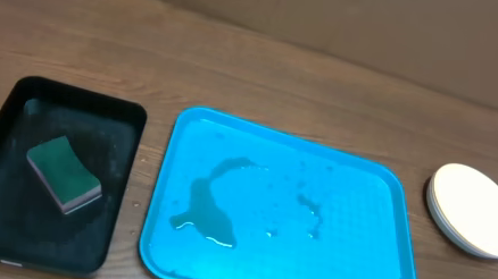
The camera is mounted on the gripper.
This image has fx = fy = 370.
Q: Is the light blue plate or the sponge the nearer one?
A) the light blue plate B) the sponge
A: B
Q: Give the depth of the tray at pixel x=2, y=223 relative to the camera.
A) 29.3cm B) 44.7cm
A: B
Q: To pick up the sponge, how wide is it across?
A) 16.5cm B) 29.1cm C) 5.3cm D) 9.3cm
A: C
